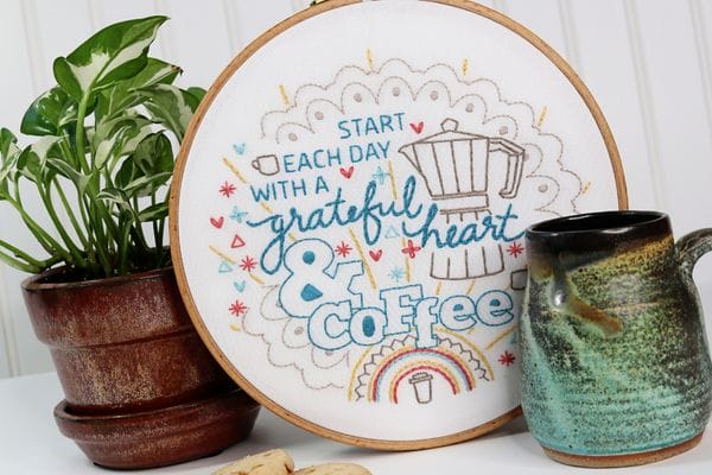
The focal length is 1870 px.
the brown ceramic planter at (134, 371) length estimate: 12.7cm.
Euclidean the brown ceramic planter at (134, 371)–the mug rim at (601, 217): 24.4cm.
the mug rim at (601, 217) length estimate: 6.7cm.
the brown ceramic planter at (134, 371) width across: 8.4cm.
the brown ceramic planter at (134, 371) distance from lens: 93.5cm.
